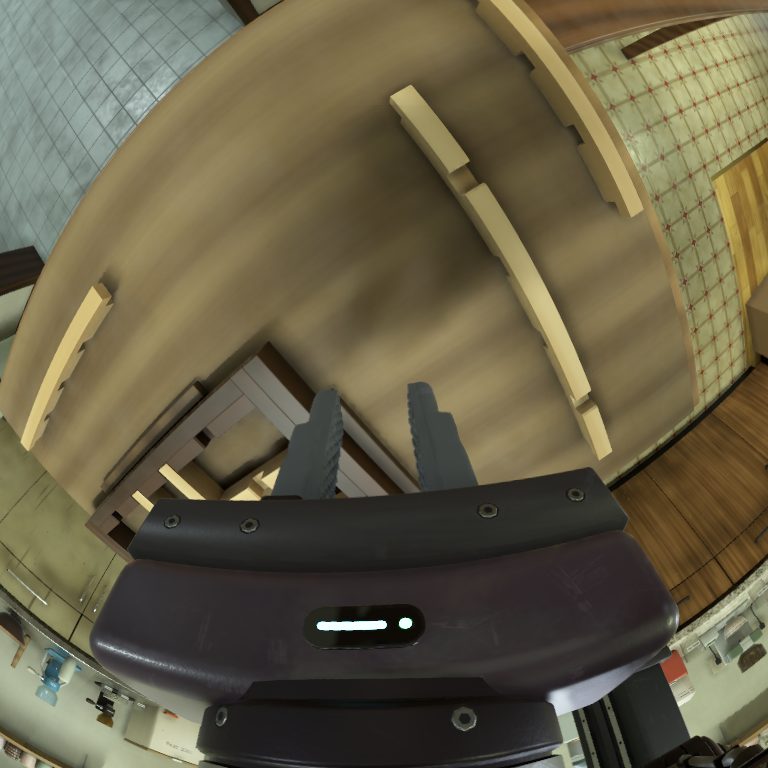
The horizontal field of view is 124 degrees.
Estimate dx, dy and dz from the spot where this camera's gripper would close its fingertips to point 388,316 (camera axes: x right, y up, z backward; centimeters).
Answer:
(0.7, 4.7, -2.9)

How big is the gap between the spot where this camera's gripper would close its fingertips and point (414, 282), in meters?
0.071

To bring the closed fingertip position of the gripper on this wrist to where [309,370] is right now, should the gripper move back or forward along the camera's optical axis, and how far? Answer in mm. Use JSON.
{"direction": "forward", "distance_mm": 41}

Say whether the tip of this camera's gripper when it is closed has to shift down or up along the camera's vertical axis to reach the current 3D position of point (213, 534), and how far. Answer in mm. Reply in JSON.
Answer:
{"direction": "down", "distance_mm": 23}

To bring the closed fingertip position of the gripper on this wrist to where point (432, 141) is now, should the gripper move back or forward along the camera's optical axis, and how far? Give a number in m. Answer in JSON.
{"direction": "back", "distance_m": 0.027}

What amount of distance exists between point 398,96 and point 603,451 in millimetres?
249

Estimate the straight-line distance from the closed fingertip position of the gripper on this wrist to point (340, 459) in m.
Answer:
0.056

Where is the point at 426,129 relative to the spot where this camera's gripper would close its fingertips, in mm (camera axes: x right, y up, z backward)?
(24, 127, 30)

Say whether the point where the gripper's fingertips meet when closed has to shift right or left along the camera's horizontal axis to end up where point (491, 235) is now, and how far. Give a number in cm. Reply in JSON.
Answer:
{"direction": "right", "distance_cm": 5.6}

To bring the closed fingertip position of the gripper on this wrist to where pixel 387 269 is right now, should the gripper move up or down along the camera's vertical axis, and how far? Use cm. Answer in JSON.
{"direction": "up", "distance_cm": 7.0}

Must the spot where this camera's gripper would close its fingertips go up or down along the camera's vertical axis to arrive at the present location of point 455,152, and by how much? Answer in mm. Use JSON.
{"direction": "up", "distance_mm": 117}

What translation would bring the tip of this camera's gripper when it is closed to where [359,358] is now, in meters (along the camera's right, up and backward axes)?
(-0.010, 0.024, -0.039)

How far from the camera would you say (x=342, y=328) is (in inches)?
7.67

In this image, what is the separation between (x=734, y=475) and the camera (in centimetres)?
86.2

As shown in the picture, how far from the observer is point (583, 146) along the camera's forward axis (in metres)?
0.143

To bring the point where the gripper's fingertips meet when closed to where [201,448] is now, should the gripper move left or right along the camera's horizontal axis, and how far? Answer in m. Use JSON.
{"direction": "left", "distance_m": 0.109}

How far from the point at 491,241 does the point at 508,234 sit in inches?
0.40

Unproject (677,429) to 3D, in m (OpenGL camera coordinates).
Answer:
(1.357, -0.210, -1.238)

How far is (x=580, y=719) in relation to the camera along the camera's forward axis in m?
0.299
